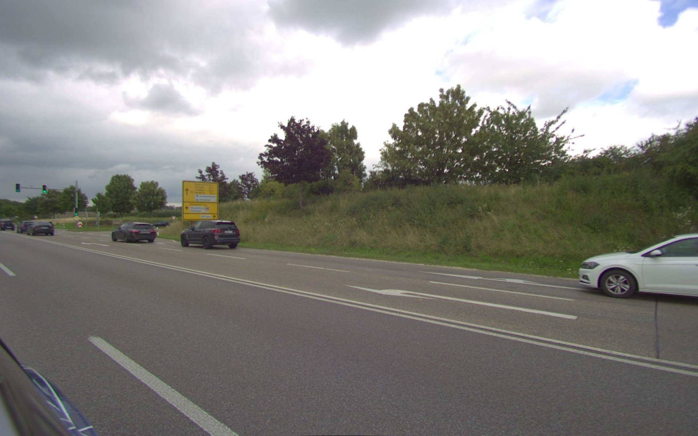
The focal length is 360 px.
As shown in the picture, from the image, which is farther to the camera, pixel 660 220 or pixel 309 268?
pixel 660 220

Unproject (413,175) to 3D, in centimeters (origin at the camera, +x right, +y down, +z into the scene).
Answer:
(561, -322, 2922)

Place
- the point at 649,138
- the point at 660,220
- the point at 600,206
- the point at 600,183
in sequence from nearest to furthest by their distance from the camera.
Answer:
the point at 660,220
the point at 600,206
the point at 600,183
the point at 649,138

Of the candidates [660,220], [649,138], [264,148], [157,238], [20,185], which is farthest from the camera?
[20,185]

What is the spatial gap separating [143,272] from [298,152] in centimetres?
2171

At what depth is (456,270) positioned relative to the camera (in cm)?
1253

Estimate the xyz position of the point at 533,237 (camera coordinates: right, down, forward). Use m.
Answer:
(8.13, 0.87, 15.49)

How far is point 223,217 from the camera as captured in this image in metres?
41.0

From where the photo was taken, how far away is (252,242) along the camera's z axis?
90.6ft

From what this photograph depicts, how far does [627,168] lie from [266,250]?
21036 mm

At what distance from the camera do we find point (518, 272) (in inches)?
484

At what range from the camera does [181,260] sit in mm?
15000

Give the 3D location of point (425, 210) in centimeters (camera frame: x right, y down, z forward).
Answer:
(476, -36, 2106)

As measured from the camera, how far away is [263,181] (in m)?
52.8

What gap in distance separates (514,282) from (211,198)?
112ft

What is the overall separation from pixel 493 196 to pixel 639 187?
242 inches

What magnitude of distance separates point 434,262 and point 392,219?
7.13 m

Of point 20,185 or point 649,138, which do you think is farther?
point 20,185

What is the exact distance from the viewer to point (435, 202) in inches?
841

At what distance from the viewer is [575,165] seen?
20.8 metres

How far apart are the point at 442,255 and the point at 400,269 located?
5246 mm

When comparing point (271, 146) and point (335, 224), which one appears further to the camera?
point (271, 146)

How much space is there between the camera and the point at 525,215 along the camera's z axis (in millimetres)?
17459
